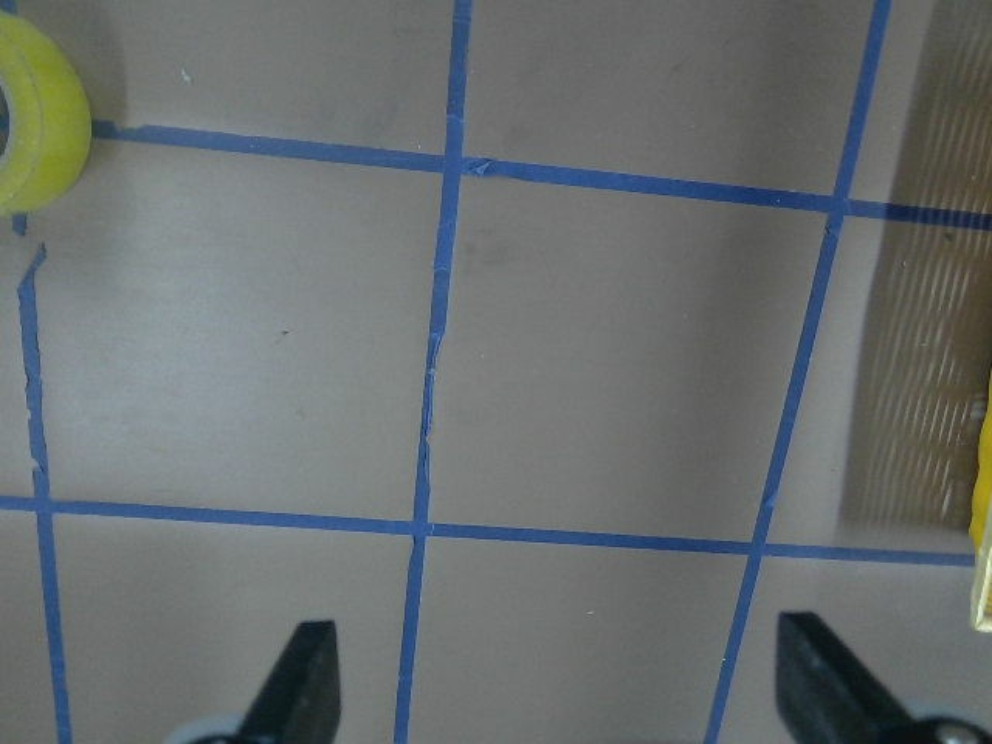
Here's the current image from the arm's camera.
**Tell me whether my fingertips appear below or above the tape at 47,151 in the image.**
Below

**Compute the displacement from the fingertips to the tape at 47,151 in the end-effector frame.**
Left by 0.246 m, up by 0.147 m, forward by 0.226 m

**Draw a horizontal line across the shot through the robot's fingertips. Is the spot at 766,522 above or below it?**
Above

